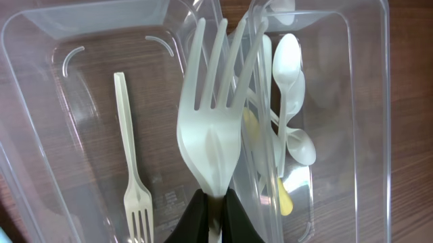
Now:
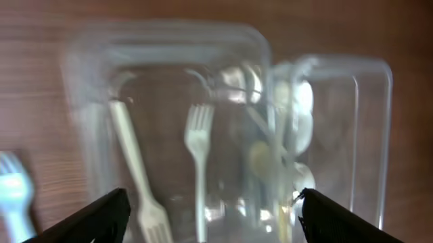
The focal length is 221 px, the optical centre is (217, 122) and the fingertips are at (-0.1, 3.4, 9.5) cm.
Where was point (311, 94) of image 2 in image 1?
[299, 47]
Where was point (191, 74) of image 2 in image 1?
[151, 40]
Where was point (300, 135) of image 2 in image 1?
[289, 96]
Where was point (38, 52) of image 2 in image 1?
out of view
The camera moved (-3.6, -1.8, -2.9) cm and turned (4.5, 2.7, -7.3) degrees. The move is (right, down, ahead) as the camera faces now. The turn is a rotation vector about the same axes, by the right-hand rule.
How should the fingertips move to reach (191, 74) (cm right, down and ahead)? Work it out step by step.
Same point in image 1: (151, 40)
Lens distortion: small
Corrected for the turn = (151, 40) rotated by (-4.5, -2.7, 7.3) degrees = (151, 50)
Disparity in x = 151 - 191 = -40 px
Pixels from centre = 151 - 217 = -66 px
Depth = (focal length × move right - pixels from centre × move ahead) / disparity = (221 × (-3.6) - (-66) × (-2.9)) / (-40) = (-795.6 - 191.4) / (-40) = -987 / (-40) = 24.7 cm
Right of the camera = (x - centre x) × depth / focal length = (191 - 217) × 24.7 / 221 = -2.9 cm
Down from the camera = (y - centre y) × depth / focal length = (74 - 122) × 24.7 / 221 = -5.4 cm
From the fingertips = (right, down, depth) - fingertips = (-2.9, -5.4, 24.7) - (-0.1, 3.4, 9.5) = (-2.8, -8.8, 15.2) cm
Would closing now pinch that exact spot? no
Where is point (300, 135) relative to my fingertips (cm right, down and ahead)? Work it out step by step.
Same point in image 1: (289, 96)
Lens distortion: small
Corrected for the turn = (289, 96) rotated by (-4.5, -2.7, 7.3) degrees = (279, 122)
Disparity in x = 279 - 300 = -21 px
Pixels from centre = 279 - 217 = 62 px
Depth = (focal length × move right - pixels from centre × move ahead) / disparity = (221 × (-3.6) - 62 × (-2.9)) / (-21) = (-795.6 - (-179.8)) / (-21) = -615.8 / (-21) = 29.3 cm
Right of the camera = (x - centre x) × depth / focal length = (300 - 217) × 29.3 / 221 = 11.0 cm
Down from the camera = (y - centre y) × depth / focal length = (135 - 122) × 29.3 / 221 = 1.7 cm
From the fingertips = (right, down, depth) - fingertips = (11.0, 1.7, 29.3) - (-0.1, 3.4, 9.5) = (11.1, -1.7, 19.8) cm
Would closing now pinch that exact spot? no
